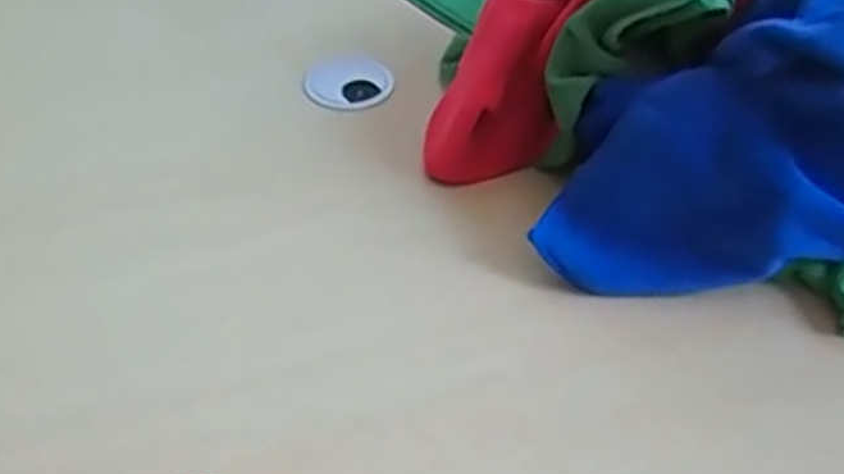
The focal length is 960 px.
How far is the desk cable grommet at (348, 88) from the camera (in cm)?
73.6
